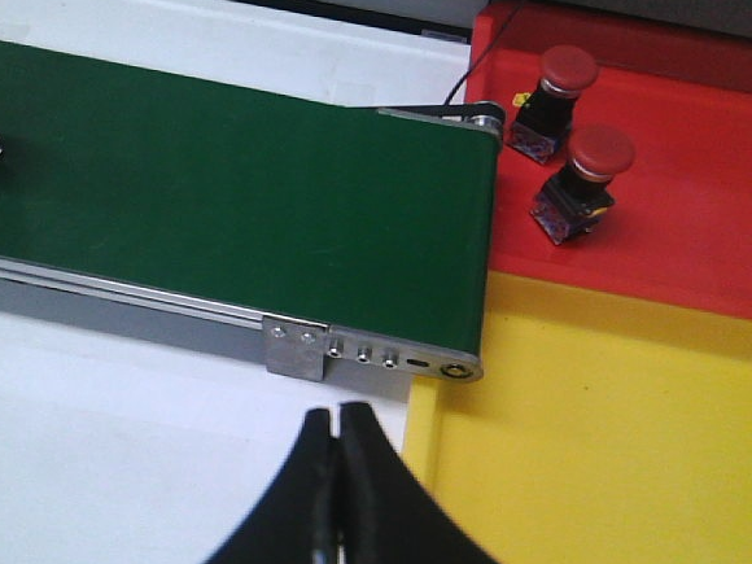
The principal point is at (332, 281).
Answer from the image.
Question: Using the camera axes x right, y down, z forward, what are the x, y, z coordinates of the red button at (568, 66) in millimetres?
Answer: (151, -138, 412)

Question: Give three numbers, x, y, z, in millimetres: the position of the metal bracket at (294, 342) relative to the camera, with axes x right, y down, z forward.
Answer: (-20, 32, 335)

